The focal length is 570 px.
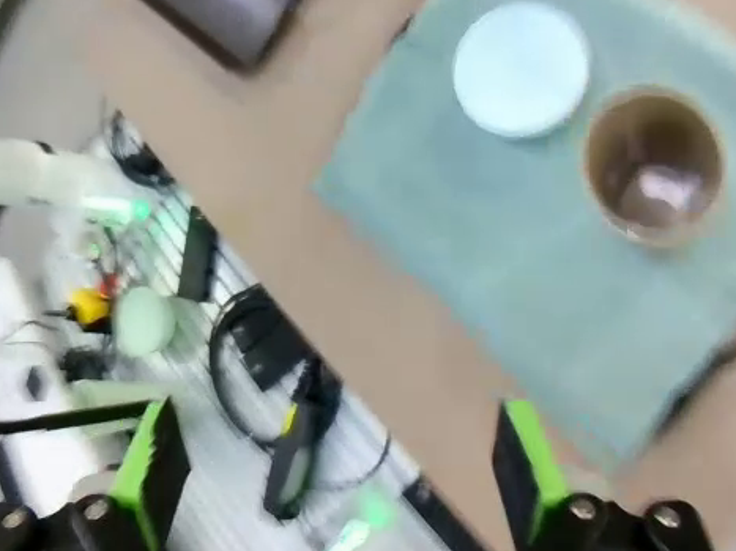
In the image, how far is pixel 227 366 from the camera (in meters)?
0.82

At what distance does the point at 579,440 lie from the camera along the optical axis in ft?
1.46

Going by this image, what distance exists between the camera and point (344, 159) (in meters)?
0.55

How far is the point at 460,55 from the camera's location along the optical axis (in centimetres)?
45.7

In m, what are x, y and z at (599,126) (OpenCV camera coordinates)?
(0.137, -0.086, 0.311)

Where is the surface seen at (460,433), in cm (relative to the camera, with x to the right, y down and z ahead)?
(8.5, 14.3, 50.1)

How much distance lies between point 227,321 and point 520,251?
0.48 metres

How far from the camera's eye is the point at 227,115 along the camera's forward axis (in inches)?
26.29

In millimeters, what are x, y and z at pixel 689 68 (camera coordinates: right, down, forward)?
(268, -166, 399)

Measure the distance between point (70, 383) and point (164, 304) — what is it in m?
0.32

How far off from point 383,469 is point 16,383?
0.82 metres

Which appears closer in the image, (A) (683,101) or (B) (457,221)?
(A) (683,101)

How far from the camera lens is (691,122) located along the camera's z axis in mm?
298

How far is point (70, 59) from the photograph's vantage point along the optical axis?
2.46 m

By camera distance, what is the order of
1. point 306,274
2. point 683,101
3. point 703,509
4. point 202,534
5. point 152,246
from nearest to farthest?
point 683,101, point 703,509, point 306,274, point 202,534, point 152,246

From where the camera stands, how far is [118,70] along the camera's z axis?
2.623 ft

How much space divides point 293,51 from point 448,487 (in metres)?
0.50

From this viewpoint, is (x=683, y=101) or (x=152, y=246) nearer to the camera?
(x=683, y=101)

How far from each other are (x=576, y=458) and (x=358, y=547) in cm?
31.3

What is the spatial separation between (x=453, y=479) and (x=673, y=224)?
0.959 feet

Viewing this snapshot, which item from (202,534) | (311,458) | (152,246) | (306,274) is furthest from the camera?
(152,246)

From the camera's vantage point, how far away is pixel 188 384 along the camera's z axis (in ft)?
2.84
